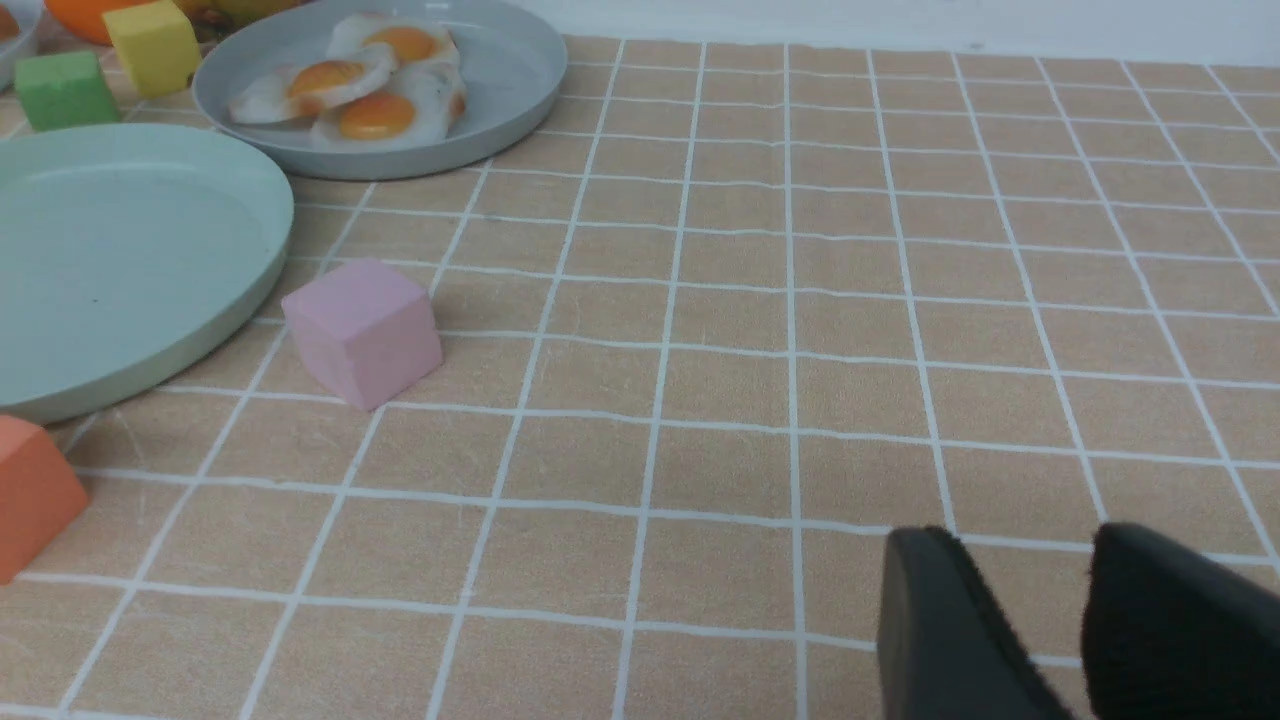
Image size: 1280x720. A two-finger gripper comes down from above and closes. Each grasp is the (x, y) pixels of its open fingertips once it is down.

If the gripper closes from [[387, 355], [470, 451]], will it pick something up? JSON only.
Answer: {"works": false, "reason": "finger_hits_object"}

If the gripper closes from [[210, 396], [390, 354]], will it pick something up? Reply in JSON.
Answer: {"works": false, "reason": "finger_hits_object"}

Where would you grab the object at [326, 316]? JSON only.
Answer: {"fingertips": [[323, 400], [443, 329]]}

